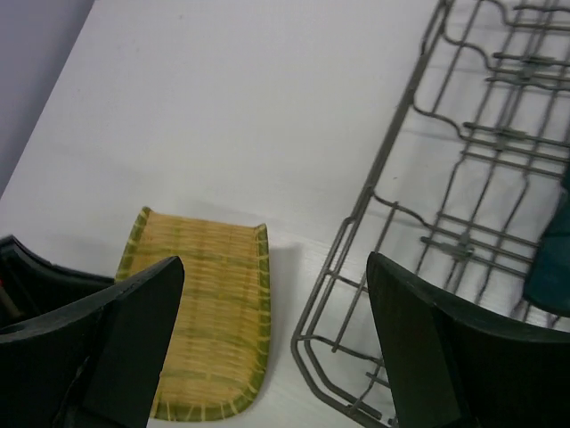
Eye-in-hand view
If the left and right halves of the photo were swapped, would the part of the dish rack at (477, 134) end up in the right half?
A) yes B) no
Answer: B) no
If you kept only the pixel columns with index above width / 2, would the part of the dish rack at (477, 134) still be visible?
A) no B) yes
Answer: B) yes
